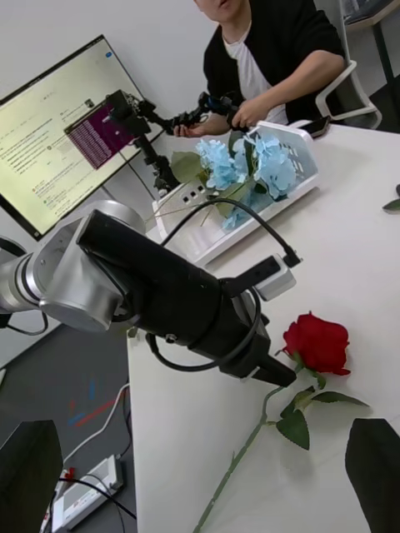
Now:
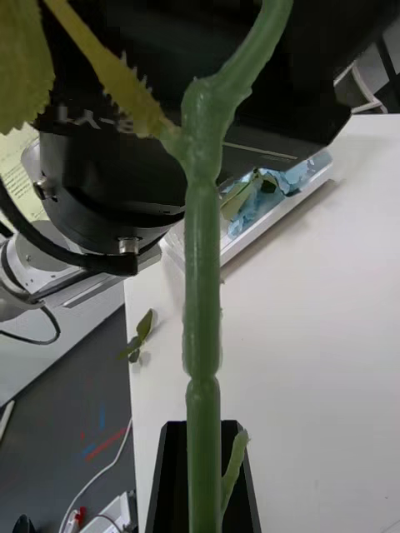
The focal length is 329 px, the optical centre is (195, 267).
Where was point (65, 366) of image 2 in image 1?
[56, 339]
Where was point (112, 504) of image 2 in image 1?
[99, 465]
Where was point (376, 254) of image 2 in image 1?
[344, 259]
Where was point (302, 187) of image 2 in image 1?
[289, 193]
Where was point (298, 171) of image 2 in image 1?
[288, 179]
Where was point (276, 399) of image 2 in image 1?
hidden
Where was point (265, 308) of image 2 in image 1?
hidden
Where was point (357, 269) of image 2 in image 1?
[328, 270]
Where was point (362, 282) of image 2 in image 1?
[330, 282]
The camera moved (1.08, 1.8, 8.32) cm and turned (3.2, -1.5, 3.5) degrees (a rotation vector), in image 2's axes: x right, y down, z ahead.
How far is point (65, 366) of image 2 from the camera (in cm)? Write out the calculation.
Same point in image 1: (56, 339)
Lens distortion: small
Without the rotation = (56, 339) rotated by (-3.2, 1.5, -3.5) degrees = (69, 366)
Parallax in x = 69 - 65 = 4 px, too small to triangulate
Depth: about 265.2 cm
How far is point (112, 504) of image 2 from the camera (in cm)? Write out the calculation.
Same point in image 1: (99, 465)
Lens distortion: small
Without the rotation = (99, 465) rotated by (-3.2, 1.5, -3.5) degrees = (118, 495)
Parallax in y = 495 - 504 = -9 px, too small to triangulate
Depth: about 132.3 cm
